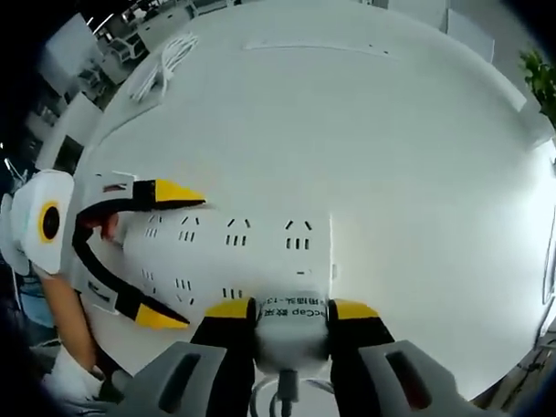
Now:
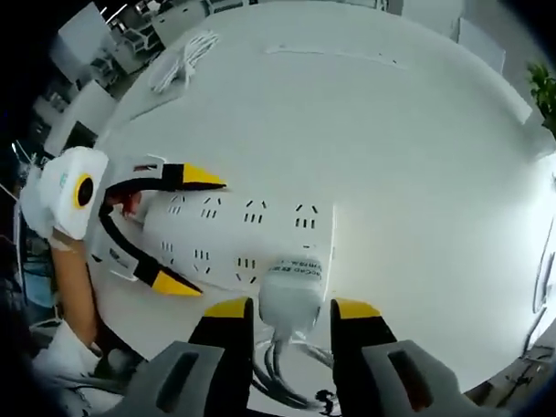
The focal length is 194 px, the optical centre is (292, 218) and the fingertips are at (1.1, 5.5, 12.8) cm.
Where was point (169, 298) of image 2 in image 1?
[156, 330]
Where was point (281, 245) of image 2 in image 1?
[271, 272]
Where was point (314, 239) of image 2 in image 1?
[310, 262]
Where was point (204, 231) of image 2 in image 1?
[183, 257]
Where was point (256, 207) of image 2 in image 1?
[238, 227]
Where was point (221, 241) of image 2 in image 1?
[202, 268]
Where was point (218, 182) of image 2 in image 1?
[196, 198]
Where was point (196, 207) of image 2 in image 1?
[174, 229]
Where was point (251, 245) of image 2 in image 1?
[236, 273]
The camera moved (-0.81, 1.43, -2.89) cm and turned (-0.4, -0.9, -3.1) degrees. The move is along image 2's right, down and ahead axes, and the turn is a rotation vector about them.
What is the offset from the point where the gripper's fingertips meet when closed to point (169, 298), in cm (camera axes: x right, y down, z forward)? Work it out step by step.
Same point in image 1: (156, 330)
Lens distortion: too large to triangulate
Depth ≈ 18.2 cm
Right of the camera ≈ -14.6 cm
Down from the camera ≈ 9.7 cm
Offset = (right, down, depth) - fingertips = (-14.6, 9.7, 18.2) - (1.1, 5.5, 12.8) = (-15.7, 4.2, 5.4) cm
Between the fingers? no
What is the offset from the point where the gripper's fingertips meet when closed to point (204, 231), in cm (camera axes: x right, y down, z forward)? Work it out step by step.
Same point in image 1: (183, 257)
Lens distortion: too large to triangulate
Depth ≈ 16.6 cm
Right of the camera ≈ -8.2 cm
Down from the camera ≈ 1.2 cm
Offset = (right, down, depth) - fingertips = (-8.2, 1.2, 16.6) - (1.1, 5.5, 12.8) = (-9.3, -4.3, 3.8) cm
Between the fingers? no
